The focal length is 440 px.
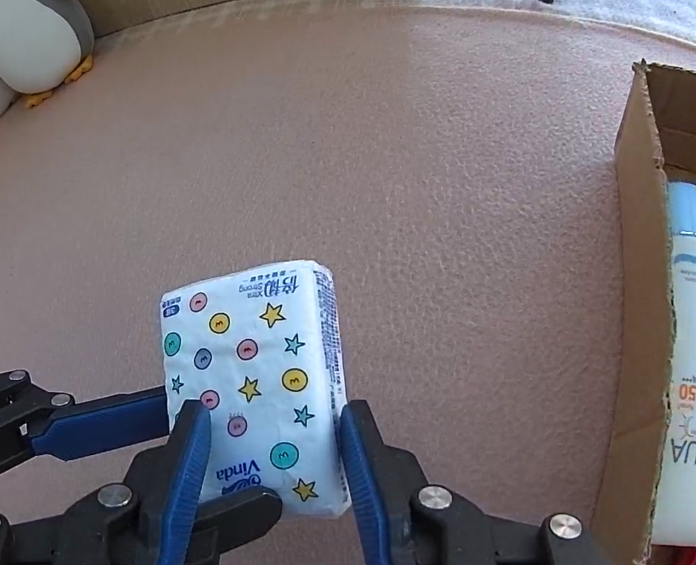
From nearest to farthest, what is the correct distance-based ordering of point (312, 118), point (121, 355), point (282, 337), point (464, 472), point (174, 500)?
point (174, 500) < point (282, 337) < point (464, 472) < point (121, 355) < point (312, 118)

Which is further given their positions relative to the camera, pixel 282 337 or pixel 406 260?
pixel 406 260

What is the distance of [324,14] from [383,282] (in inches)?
9.57

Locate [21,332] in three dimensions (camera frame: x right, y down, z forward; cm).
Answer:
(-23.2, 3.5, 25.4)

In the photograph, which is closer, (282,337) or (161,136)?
(282,337)

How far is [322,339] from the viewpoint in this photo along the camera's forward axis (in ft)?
0.353

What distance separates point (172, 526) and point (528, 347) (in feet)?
0.524

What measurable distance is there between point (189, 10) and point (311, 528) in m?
0.472

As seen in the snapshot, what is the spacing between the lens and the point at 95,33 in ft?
1.374

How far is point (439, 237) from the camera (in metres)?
0.211

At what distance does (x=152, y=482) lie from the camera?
2.79 inches

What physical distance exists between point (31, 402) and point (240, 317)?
0.073 metres

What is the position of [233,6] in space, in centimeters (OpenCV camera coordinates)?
(-10.0, -27.2, 36.2)

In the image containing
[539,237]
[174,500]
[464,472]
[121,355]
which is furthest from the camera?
[121,355]

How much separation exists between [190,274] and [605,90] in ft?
0.904

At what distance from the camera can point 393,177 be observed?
23.0cm

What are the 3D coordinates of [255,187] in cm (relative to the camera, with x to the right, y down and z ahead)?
(-5.3, -5.6, 25.0)

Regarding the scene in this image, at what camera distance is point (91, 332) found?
0.238 meters

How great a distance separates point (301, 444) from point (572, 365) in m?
0.130

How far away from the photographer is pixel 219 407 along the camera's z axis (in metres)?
0.106

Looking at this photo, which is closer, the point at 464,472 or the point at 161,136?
the point at 464,472

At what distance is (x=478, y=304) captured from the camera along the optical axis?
193mm

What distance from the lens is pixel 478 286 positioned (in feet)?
0.644
